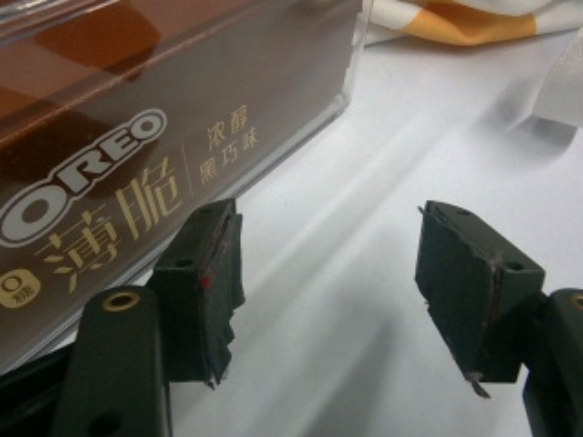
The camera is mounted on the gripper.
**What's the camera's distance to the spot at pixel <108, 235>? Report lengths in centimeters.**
9.8 cm.

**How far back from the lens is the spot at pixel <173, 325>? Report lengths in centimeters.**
6.9 cm.

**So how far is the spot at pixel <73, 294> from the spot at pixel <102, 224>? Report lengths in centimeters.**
2.0 cm.

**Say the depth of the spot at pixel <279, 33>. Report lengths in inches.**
4.3 in.

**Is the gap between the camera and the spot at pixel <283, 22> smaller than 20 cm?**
Yes.

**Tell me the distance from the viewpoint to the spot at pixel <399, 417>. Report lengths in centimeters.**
10.4 cm.

